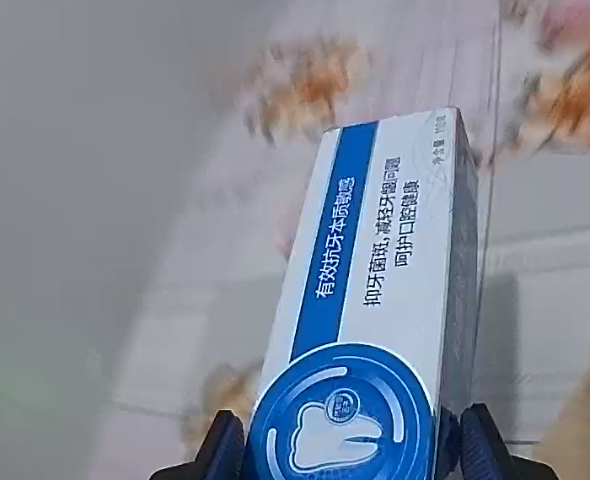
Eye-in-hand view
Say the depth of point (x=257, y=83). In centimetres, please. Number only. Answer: 52.6
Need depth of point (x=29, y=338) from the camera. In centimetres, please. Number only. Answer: 37.6
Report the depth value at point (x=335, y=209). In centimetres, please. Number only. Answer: 14.4
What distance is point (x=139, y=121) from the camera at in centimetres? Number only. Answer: 48.0
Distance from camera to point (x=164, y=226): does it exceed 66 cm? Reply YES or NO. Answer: NO
